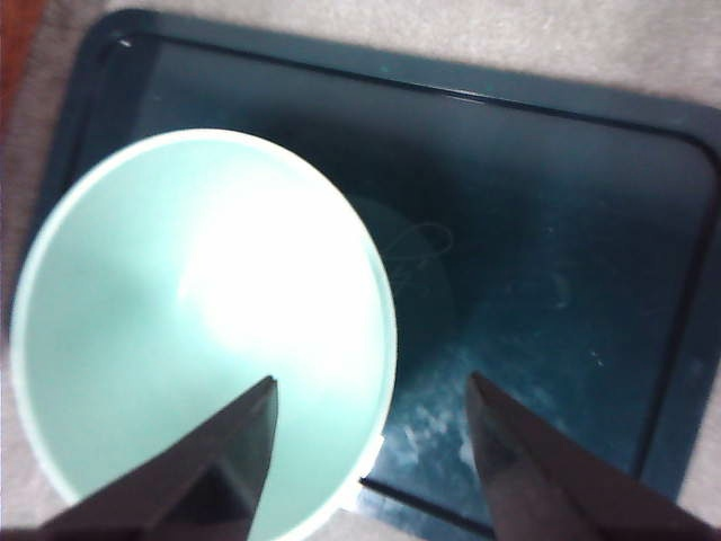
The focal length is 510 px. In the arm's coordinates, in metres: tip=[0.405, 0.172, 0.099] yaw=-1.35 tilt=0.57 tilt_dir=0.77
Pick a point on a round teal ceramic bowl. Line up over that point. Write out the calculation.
Round teal ceramic bowl: pixel (204, 265)
Going straight down, the gripper lands at: (383, 387)
Error right in the image ≈ -0.084 m
Error up in the image ≈ 0.038 m
Image right, in the arm's axes = (cos(yaw), sin(yaw)) = (cos(-1.35), sin(-1.35)) = (0.219, -0.976)
Image up, in the arm's axes = (-sin(yaw), cos(yaw)) = (0.976, 0.219)
Move = error right * image right + error up * image up = -0.084 * (0.219, -0.976) + 0.038 * (0.976, 0.219) = (0.019, 0.090) m
Target = tip + move = (0.405, 0.172) + (0.019, 0.090) = (0.424, 0.262) m
Distance to move = sqrt(0.019^2 + 0.090^2) = 0.092 m
Lined up to begin with (within 0.02 m)? 0.092 >= 0.02, so no
